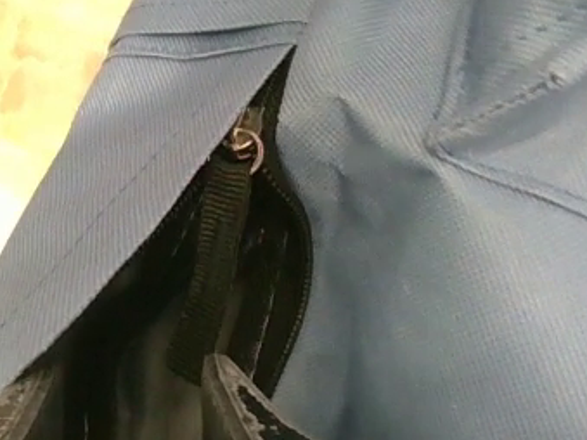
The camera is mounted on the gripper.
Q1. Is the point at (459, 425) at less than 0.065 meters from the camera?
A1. No.

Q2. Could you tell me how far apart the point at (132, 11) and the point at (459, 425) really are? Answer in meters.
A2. 0.12

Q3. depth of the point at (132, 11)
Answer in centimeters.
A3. 19

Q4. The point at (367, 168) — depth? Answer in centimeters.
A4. 16

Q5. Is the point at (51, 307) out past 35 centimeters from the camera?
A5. No.

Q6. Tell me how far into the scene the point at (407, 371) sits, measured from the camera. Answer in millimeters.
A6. 155

